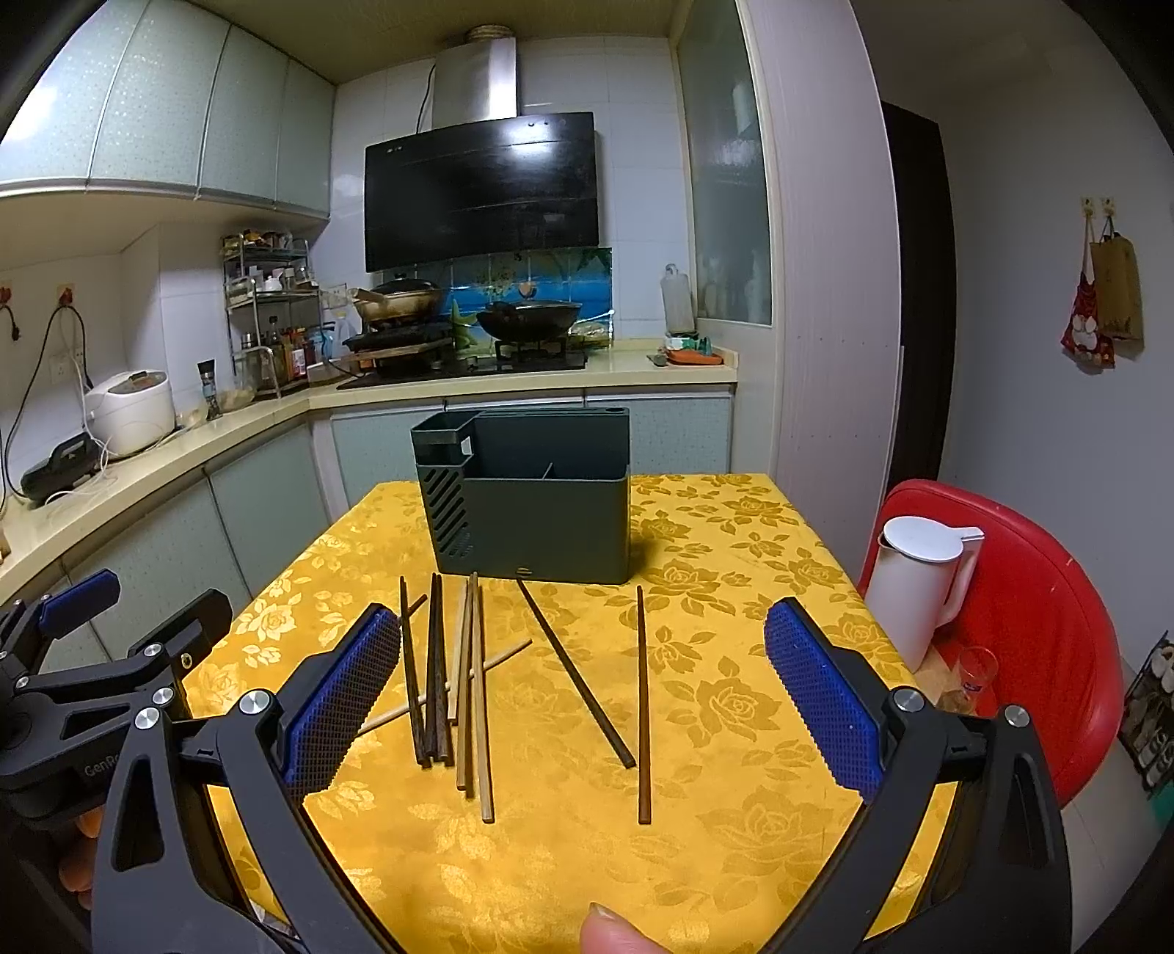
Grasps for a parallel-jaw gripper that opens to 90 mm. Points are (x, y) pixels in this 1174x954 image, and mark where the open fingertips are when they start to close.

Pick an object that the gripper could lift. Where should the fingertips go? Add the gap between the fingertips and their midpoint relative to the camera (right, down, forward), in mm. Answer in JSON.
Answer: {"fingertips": [[427, 787], [498, 776]], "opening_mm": 48, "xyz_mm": [-76, 191, 233]}

